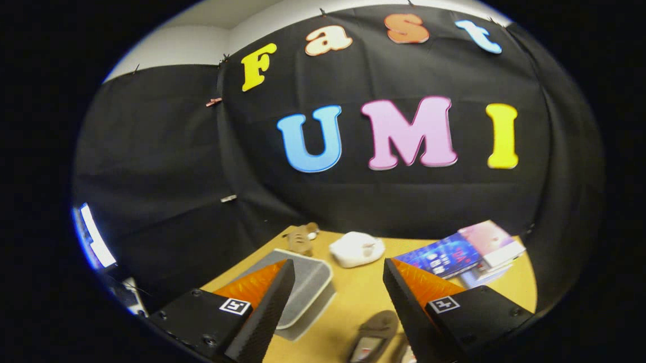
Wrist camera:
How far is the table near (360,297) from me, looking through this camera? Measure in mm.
439

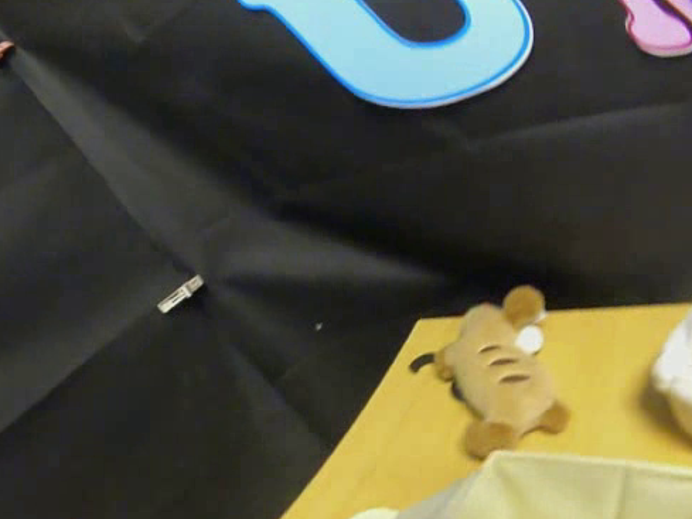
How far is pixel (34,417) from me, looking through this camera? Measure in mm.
618

